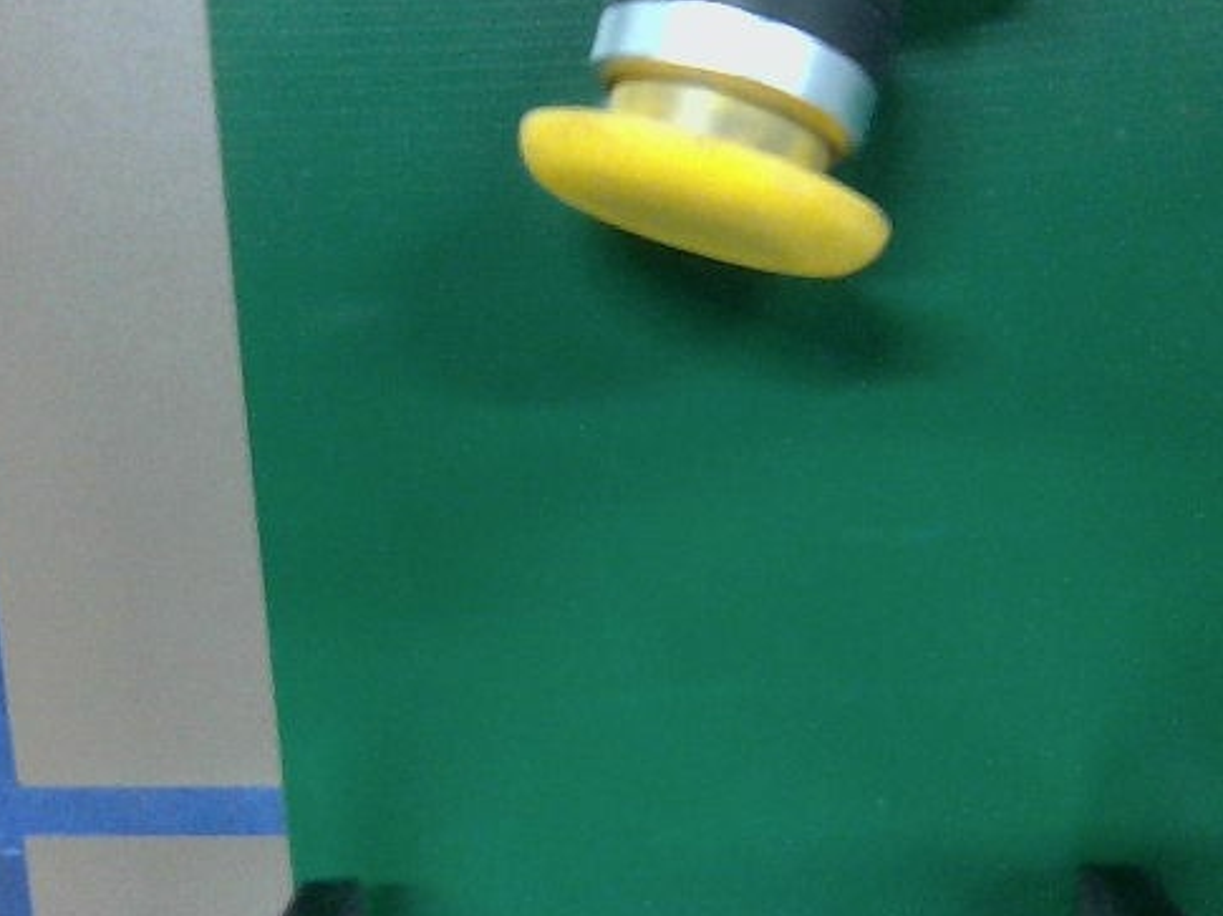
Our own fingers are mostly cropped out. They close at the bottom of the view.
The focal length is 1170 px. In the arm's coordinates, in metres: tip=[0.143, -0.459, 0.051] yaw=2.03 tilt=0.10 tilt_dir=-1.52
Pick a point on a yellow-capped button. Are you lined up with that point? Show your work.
Yellow-capped button: pixel (712, 198)
Going straight down, the gripper lands at: (711, 899)
Error right in the image ≈ 0.002 m
Error up in the image ≈ 0.088 m
Image right, in the arm's axes = (cos(yaw), sin(yaw)) = (cos(2.03), sin(2.03)) = (-0.443, 0.896)
Image up, in the arm's axes = (-sin(yaw), cos(yaw)) = (-0.896, -0.443)
Move = error right · image right + error up · image up = 0.002 · (-0.443, 0.896) + 0.088 · (-0.896, -0.443) = (-0.080, -0.037) m
New position = tip + move = (0.143, -0.459) + (-0.080, -0.037) = (0.063, -0.496) m
Length of the move = √((-0.080)² + (-0.037)²) = 0.088 m
Lined up (within 0.02 m)? 0.088 ≥ 0.02, so no
